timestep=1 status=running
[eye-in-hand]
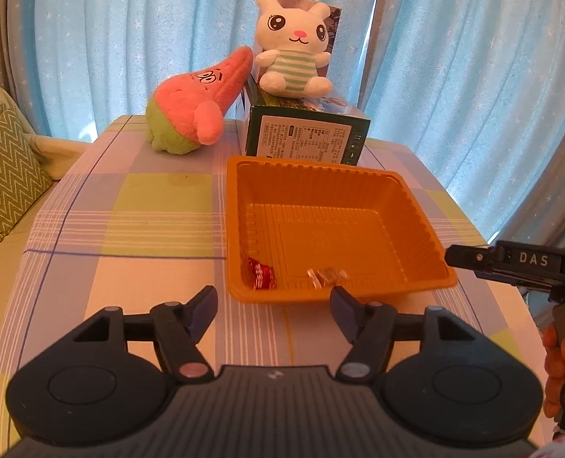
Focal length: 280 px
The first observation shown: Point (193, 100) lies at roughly 411 mm from the camera.
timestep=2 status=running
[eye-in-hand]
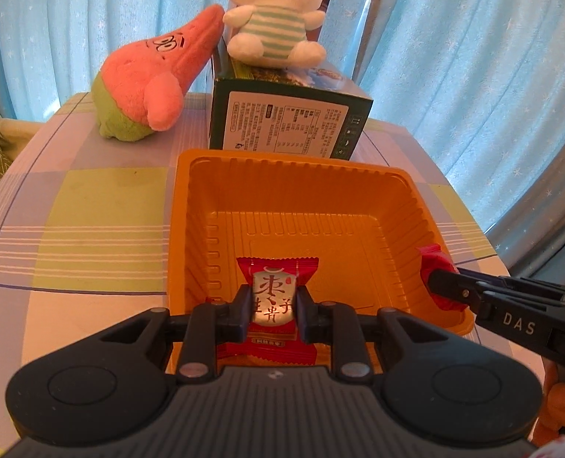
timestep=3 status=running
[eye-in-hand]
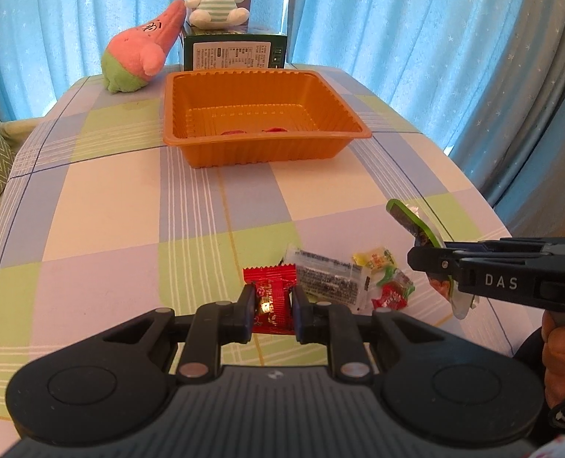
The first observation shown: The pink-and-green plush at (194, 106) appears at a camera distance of 411 mm.
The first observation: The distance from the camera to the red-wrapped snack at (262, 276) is 295 mm.
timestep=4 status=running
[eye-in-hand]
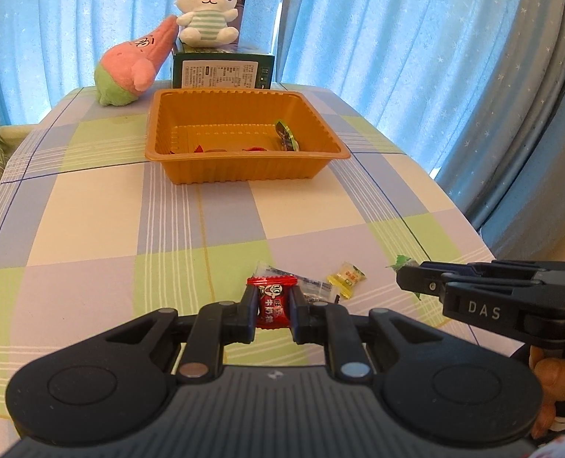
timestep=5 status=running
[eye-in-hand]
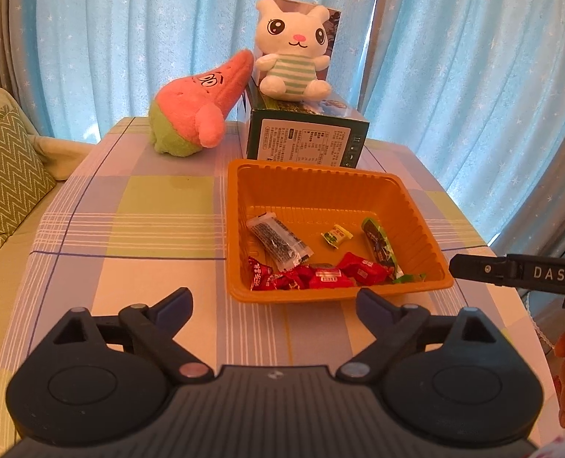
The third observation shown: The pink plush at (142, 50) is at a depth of 408 mm.
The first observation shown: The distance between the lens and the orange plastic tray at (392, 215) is 405 mm.
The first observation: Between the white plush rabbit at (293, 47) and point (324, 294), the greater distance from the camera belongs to the white plush rabbit at (293, 47).
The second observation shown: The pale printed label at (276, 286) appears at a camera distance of 148 mm.
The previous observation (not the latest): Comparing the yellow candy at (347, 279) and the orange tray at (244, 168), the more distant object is the orange tray.
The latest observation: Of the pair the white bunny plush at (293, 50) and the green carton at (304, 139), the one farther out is the green carton.
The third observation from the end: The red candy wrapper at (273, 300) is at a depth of 144 mm.
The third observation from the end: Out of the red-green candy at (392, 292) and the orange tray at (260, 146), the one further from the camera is the orange tray.
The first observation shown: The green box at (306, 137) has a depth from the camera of 426 mm.
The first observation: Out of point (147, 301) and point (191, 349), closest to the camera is point (191, 349).
